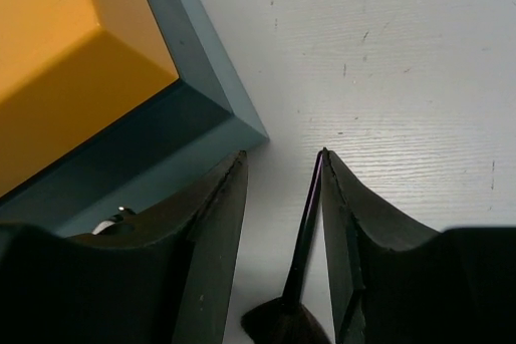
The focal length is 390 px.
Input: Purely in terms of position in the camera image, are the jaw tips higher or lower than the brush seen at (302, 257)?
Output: The jaw tips are higher in the camera image.
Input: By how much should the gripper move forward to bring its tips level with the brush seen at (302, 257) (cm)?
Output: Around 4.6 centimeters to go.
